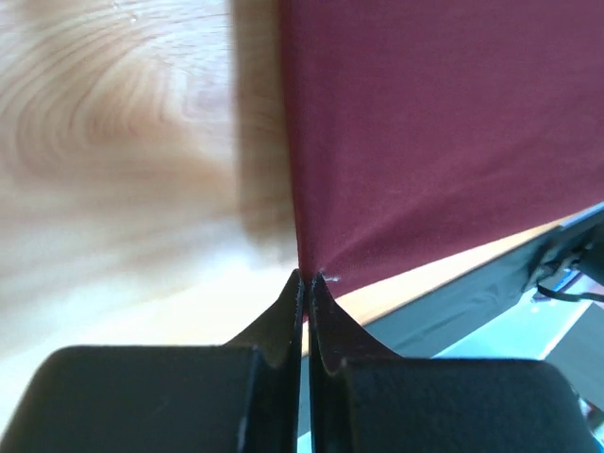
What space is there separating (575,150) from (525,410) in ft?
0.851

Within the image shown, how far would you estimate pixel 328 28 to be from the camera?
0.366 ft

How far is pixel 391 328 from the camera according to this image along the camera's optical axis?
28.0cm

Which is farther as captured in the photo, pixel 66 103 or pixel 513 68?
pixel 513 68

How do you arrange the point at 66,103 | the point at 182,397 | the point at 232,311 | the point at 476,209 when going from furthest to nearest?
1. the point at 476,209
2. the point at 232,311
3. the point at 66,103
4. the point at 182,397

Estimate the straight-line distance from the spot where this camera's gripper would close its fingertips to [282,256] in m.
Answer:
0.024

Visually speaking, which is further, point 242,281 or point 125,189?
point 242,281

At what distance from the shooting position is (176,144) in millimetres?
112

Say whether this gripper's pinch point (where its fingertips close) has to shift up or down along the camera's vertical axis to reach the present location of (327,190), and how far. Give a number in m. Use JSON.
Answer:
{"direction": "up", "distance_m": 0.036}

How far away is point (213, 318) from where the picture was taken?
0.555ft

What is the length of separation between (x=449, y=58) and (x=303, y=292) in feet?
0.346

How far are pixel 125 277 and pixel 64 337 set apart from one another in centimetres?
3.2

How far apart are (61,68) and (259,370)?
90mm

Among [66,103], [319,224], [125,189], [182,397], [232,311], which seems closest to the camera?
[182,397]

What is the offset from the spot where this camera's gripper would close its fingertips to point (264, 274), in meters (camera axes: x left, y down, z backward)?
(0.019, 0.000, -0.021)

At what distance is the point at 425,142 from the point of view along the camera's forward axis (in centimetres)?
16.0

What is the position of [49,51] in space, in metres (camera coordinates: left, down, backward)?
(0.060, -0.041, -0.084)

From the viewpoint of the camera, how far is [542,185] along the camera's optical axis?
0.782ft

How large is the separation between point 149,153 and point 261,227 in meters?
0.055

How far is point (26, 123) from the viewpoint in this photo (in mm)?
90

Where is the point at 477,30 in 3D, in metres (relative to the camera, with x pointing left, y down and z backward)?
(-0.065, -0.076, -0.140)

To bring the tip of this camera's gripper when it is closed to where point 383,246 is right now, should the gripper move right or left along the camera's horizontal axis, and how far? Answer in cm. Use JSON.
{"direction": "right", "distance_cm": 3.8}

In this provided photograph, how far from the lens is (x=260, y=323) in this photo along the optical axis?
9.1 cm

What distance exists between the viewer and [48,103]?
0.294ft

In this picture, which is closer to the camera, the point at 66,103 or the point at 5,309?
the point at 66,103

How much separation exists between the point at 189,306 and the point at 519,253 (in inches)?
11.86

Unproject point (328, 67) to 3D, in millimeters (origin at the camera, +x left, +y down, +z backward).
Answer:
(-7, -52, -119)
